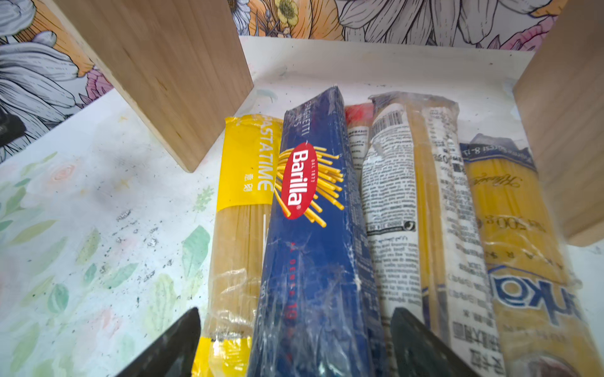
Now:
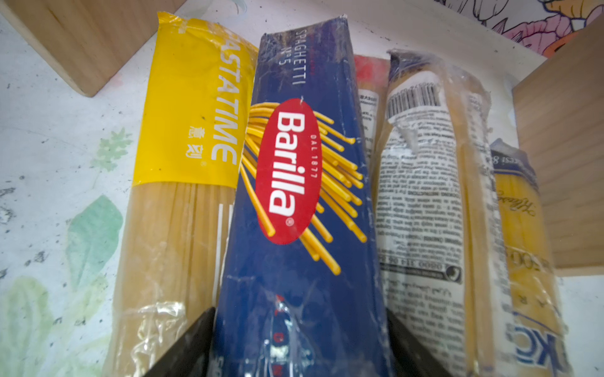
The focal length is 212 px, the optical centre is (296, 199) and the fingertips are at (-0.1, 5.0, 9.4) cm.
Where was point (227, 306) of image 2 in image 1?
[267, 258]
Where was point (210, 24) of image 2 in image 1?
[253, 115]
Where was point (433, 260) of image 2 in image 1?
[396, 220]
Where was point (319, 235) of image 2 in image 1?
[314, 210]
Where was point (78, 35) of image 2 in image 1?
[188, 141]
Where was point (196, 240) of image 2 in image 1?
[251, 235]
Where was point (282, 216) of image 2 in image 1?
[294, 205]
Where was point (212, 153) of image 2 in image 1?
[258, 186]
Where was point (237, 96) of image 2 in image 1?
[271, 151]
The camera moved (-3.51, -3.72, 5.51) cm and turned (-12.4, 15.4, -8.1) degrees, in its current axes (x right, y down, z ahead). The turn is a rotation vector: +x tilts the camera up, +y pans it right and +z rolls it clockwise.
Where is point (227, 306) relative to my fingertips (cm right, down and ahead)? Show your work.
Match in image 1: (267, 258)
Lens distortion: small
With the camera's turn undone = (267, 258) rotated by (12.4, -15.4, 8.1) degrees = (202, 204)
Parallax in y = 204 - 306 = -102 px
Pixels from centre = 204 - 199 = 5 px
Depth = (focal length * move down - pixels from centre * move ahead) / parallax = (212 * (-3.72) - 5 * 5.51) / (-102) = (-788.64 - 27.55) / (-102) = -816.19 / (-102) = 8.0 cm
Right of the camera: about -2.6 cm
Down from the camera: about 3.8 cm
Offset = (right, down, depth) - fingertips = (-2.6, 3.8, 8.0) - (-0.1, 5.0, 9.4) = (-2.5, -1.2, -1.4) cm
Is that point where the fingertips would close? maybe
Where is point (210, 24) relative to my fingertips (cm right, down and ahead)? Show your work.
Match in image 1: (253, 115)
Lens distortion: small, but non-square pixels can throw off triangulation
Depth: about 17.3 cm
Right of the camera: about -7.0 cm
Down from the camera: about -13.5 cm
Offset = (right, down, depth) - fingertips = (-7.0, -13.5, 17.3) - (-0.1, 5.0, 9.4) = (-6.9, -18.5, 7.9) cm
Is that point where the fingertips would close? no
